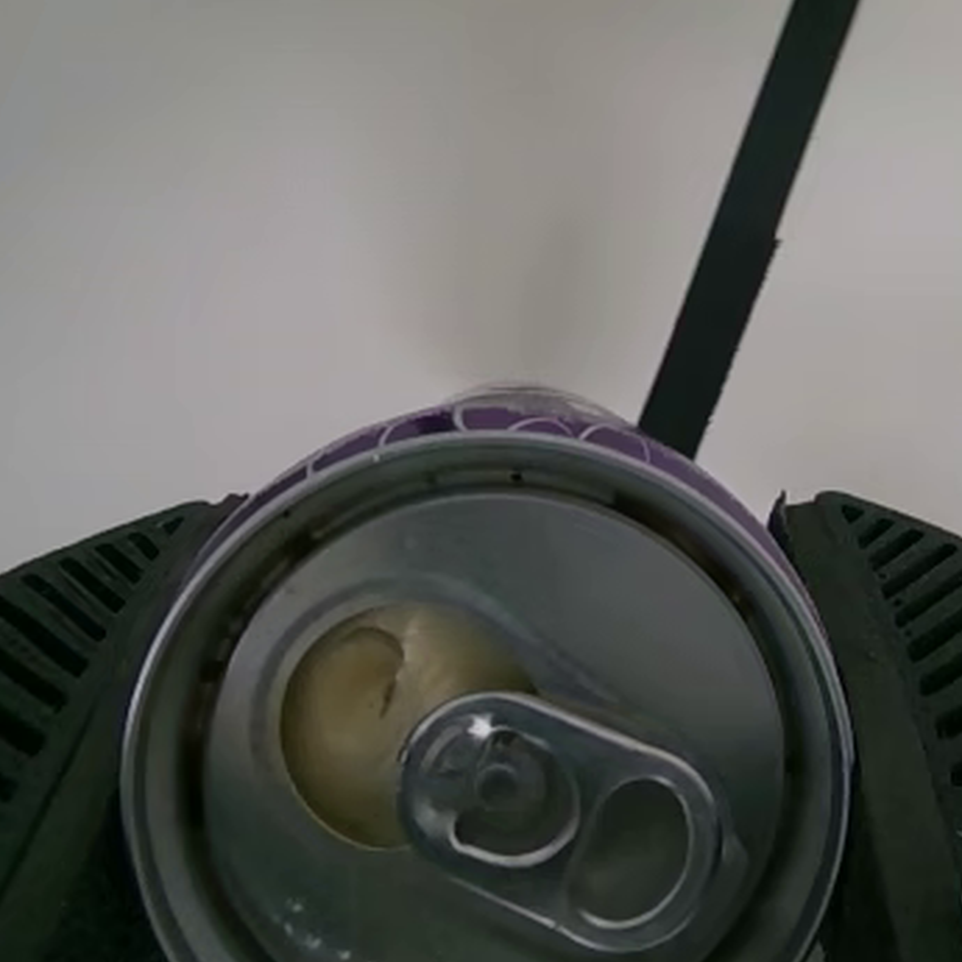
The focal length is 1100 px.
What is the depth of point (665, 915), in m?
0.082
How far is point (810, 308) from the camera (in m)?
0.306
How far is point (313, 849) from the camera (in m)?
0.084
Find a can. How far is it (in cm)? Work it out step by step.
Location: (489, 765)
Endpoints: (142, 887), (830, 658)
Span in the image = √((830 − 142)² + (887 − 658)²) = 725 px
Physical span ≈ 5.5 cm
Distance = focal length × physical span / span in the image = 1100 × 5.5 / 725 = 8.3 cm
